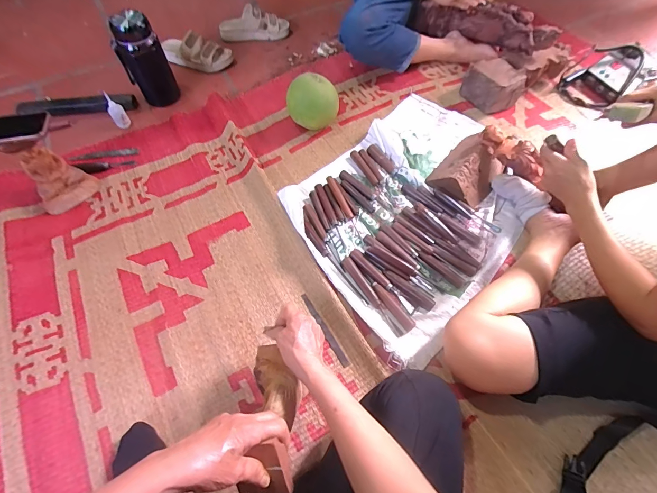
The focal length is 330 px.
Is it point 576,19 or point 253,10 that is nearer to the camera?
point 253,10

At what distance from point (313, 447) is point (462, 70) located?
1.10 m

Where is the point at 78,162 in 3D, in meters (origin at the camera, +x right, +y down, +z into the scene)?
(-0.596, -0.200, 0.780)

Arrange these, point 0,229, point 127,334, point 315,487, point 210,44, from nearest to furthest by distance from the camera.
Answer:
1. point 315,487
2. point 127,334
3. point 0,229
4. point 210,44

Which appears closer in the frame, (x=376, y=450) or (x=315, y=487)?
(x=376, y=450)

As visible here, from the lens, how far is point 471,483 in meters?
0.53

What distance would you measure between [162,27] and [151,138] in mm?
443

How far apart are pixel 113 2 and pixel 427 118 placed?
1103 mm

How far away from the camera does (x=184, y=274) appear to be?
2.239 ft

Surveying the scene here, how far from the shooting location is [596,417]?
0.56 meters

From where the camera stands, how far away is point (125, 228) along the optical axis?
72.1 centimetres

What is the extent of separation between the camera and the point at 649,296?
1.567 feet

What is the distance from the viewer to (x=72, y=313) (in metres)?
0.62

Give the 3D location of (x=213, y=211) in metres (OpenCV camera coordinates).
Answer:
(-0.267, -0.081, 0.760)

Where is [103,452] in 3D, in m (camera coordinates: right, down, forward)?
(-0.355, 0.325, 0.517)

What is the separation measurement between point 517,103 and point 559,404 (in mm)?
795

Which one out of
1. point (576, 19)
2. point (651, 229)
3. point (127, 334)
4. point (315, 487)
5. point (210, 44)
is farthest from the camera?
point (576, 19)

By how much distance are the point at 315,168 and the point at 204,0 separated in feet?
2.83

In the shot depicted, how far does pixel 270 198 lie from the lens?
29.69 inches

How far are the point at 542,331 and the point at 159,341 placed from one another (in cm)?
65.1

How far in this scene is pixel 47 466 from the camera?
500 millimetres

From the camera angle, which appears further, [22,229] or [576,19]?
[576,19]

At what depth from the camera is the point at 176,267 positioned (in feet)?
2.26
